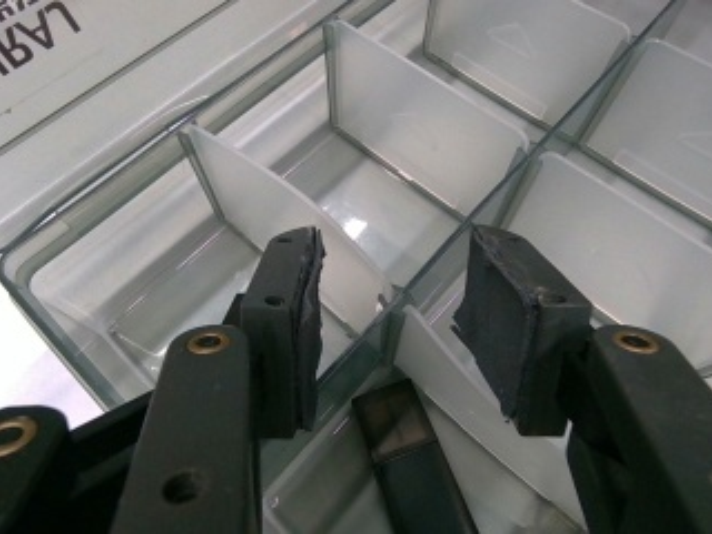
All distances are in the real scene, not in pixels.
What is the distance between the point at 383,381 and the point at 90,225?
78 millimetres

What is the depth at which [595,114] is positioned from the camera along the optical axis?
14.5 cm

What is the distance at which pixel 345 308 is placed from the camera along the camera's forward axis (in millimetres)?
125

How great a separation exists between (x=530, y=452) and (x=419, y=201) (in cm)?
8.2

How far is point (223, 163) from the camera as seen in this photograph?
0.11 m

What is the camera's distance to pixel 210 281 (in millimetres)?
138

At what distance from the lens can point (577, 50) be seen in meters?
0.14

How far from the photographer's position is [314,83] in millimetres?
170

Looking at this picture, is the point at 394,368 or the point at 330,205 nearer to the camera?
the point at 394,368

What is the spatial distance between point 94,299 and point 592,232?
133 millimetres

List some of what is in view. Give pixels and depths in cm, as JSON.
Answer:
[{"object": "white divider", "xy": [268, 219], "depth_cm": 11.4}]

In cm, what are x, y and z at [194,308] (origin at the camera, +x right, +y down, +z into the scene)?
(-4.5, 1.1, 13.5)

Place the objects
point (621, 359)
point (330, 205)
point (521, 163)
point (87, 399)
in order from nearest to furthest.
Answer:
1. point (621, 359)
2. point (521, 163)
3. point (87, 399)
4. point (330, 205)

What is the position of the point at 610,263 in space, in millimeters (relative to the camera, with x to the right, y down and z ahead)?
(62, -1, 117)

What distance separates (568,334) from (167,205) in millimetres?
125

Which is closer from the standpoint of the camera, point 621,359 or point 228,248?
point 621,359

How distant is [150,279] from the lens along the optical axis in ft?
0.45

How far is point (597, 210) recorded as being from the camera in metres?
0.11
